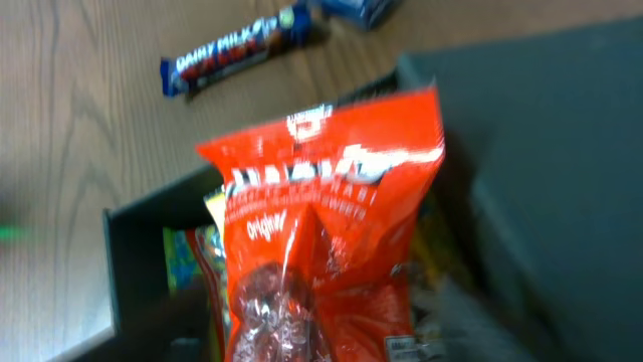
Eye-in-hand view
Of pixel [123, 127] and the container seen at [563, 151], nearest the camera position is the container seen at [563, 151].
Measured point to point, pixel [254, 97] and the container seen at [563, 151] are 22.0 centimeters apart.
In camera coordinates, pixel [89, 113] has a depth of 34.0 centimeters.
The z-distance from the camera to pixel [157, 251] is 20.5 centimeters.
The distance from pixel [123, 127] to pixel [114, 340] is 30.8 centimeters.
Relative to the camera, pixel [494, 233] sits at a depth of 12.4 centimeters.
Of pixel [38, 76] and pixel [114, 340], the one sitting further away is pixel [38, 76].
